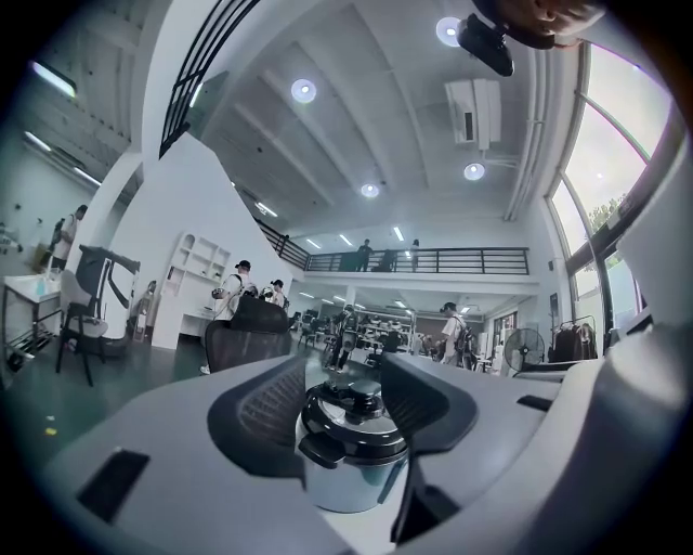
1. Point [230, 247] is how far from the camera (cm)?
302.3
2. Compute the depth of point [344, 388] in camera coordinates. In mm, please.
332
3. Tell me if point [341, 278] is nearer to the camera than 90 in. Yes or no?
No.
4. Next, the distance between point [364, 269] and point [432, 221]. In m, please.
3.327
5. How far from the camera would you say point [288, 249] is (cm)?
613.9
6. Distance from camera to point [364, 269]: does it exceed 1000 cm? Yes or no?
No.
